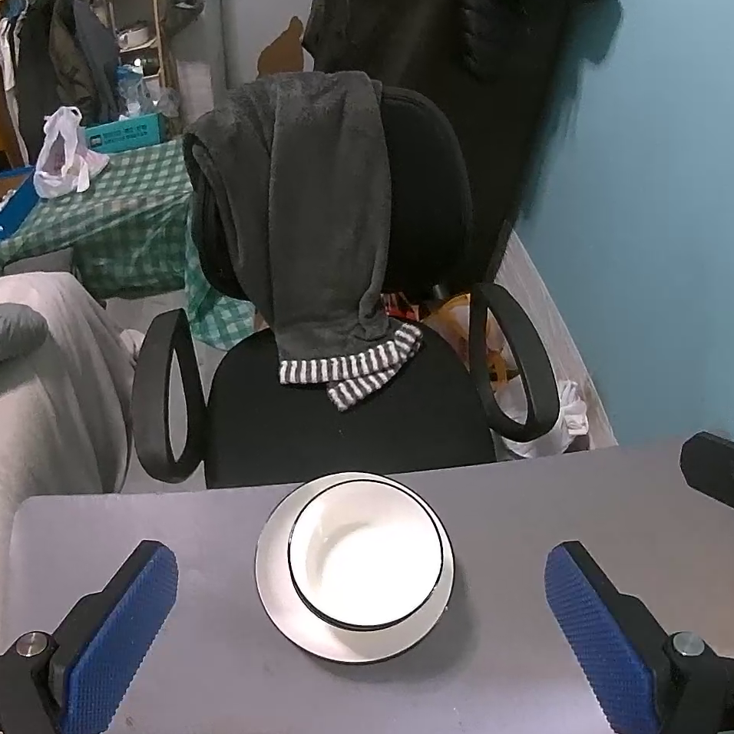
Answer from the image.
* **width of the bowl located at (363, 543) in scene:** 4.3 inches
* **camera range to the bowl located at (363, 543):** 12.9 inches
